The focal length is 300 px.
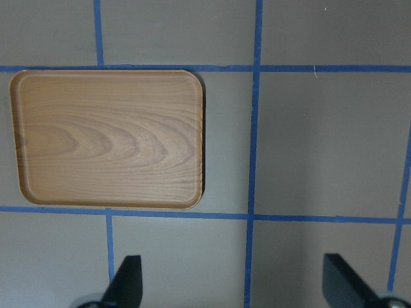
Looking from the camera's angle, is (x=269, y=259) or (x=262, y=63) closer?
(x=262, y=63)

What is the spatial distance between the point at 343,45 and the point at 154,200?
1.250ft

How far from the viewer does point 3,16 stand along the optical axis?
1.506 ft

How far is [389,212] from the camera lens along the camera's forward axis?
0.48m

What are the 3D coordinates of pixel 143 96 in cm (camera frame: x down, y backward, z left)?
(-9.0, -46.8, 10.3)

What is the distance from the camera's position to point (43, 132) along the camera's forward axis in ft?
1.60

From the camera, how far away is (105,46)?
1.504 ft

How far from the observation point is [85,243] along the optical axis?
524 millimetres

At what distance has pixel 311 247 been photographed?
1.640 ft

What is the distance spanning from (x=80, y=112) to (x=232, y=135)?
0.25 meters

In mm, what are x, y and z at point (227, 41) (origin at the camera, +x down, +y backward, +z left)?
(-169, -446, -28)

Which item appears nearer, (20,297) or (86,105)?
(86,105)

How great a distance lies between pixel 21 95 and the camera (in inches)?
18.84

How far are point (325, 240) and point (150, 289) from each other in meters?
0.32

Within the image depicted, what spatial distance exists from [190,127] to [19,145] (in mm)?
288

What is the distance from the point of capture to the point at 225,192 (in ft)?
1.61

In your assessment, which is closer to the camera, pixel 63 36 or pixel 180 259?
pixel 63 36
